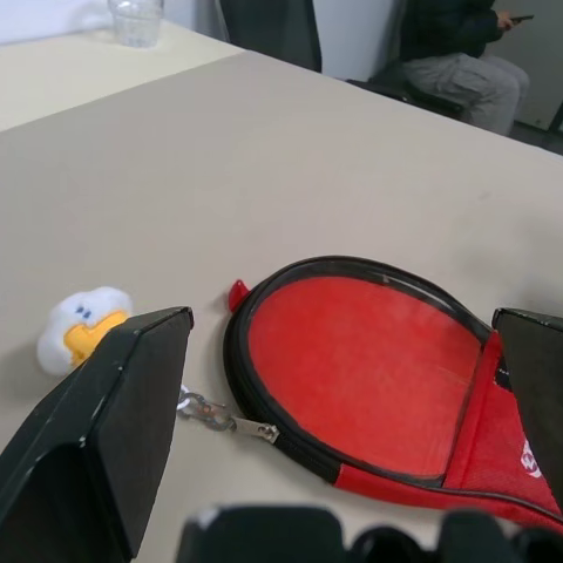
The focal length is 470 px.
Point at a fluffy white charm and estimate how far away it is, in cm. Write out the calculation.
Location: (87, 316)
Opposite edges: (40, 362), (115, 289)
Size in the image = √((115 − 40)² + (362 − 289)²) = 105 px
Real size ≈ 5.3 cm
Distance from the camera = focal length × real size / size in the image = 470 × 5.3 / 105 = 23.7 cm
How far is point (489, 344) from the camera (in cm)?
31.1
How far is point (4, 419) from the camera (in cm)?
20.6
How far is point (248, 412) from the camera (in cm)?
23.8
